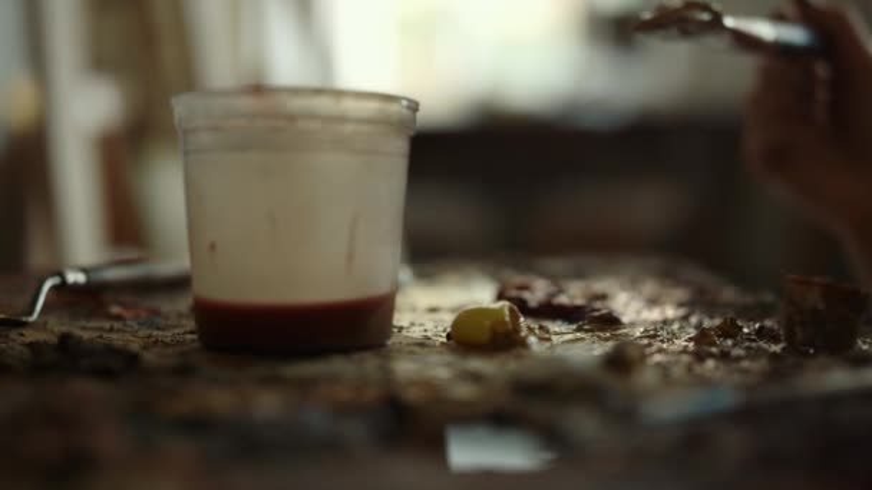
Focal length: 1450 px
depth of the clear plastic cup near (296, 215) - 580 millimetres.
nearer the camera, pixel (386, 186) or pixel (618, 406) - Pixel (618, 406).
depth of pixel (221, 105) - 580 millimetres.
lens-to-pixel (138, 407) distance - 483 millimetres.
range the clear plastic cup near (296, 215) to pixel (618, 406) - 163 millimetres.
